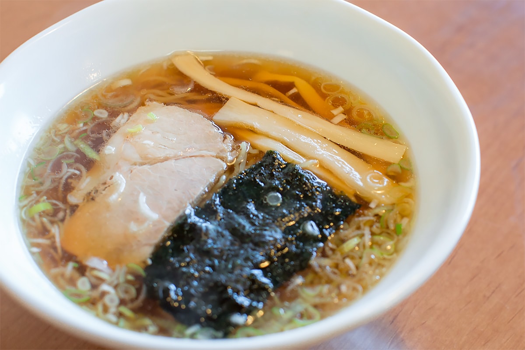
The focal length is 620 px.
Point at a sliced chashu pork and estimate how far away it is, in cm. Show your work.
Position in the image: (145, 183)
Edge pixels: (75, 254), (204, 118)
Apparent size = sqrt((204 - 75)^2 + (254 - 118)^2) = 187 px
True size ≈ 7.8 cm
Distance from the camera = focal length * true size / apparent size = 620 * 7.8 / 187 = 25.9 cm
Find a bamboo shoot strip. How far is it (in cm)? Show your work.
Position in the image: (294, 113)
Edge pixels: (171, 60), (400, 158)
Apparent size = sqrt((400 - 171)^2 + (158 - 60)^2) = 249 px
True size ≈ 11.4 cm
Distance from the camera = focal length * true size / apparent size = 620 * 11.4 / 249 = 28.4 cm
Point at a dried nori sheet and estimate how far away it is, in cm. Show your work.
Position in the image: (243, 244)
Edge pixels: (162, 307), (323, 182)
Apparent size = sqrt((323 - 162)^2 + (307 - 182)^2) = 204 px
True size ≈ 7.7 cm
Distance from the camera = focal length * true size / apparent size = 620 * 7.7 / 204 = 23.4 cm
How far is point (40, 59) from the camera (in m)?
0.271
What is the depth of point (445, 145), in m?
0.243
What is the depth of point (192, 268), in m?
0.225
